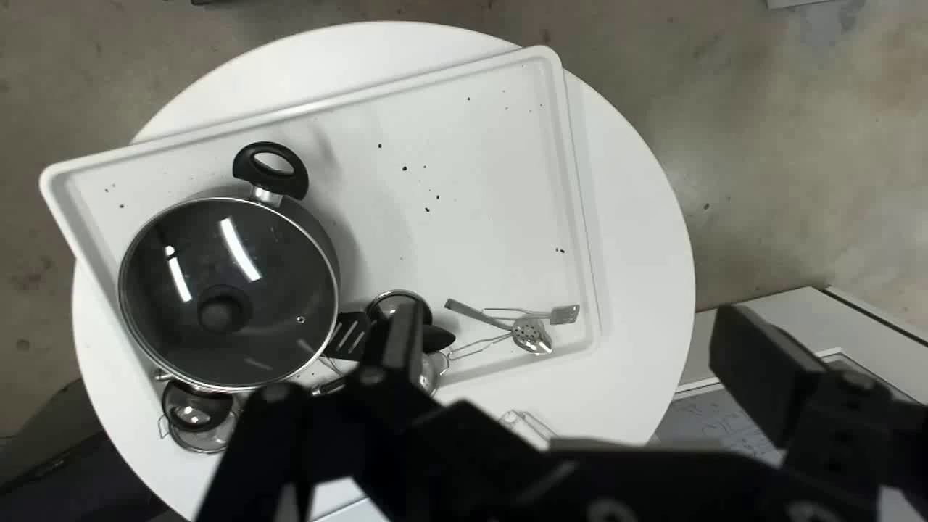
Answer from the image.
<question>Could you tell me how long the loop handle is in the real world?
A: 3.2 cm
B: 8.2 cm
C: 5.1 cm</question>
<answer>B: 8.2 cm</answer>
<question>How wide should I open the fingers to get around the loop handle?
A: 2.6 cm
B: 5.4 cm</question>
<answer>B: 5.4 cm</answer>
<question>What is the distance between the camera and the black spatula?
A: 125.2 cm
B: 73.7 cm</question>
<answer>B: 73.7 cm</answer>
